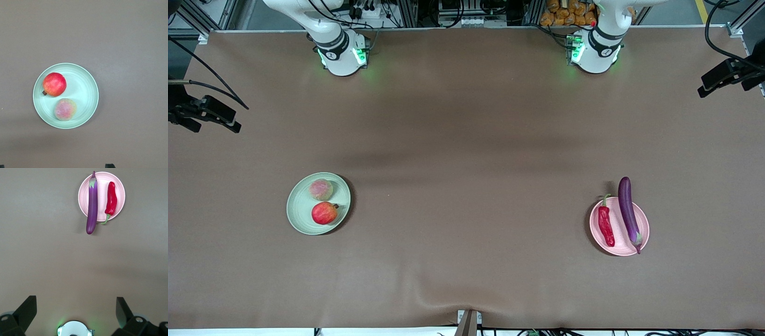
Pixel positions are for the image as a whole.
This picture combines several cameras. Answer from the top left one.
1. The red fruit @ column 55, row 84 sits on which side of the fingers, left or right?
Pretty sure it's left.
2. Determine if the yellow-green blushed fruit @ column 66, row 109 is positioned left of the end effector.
No
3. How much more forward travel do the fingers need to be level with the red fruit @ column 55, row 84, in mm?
386 mm or so.
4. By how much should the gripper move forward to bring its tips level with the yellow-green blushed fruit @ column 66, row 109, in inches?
Roughly 15.2 in ahead of the tips.
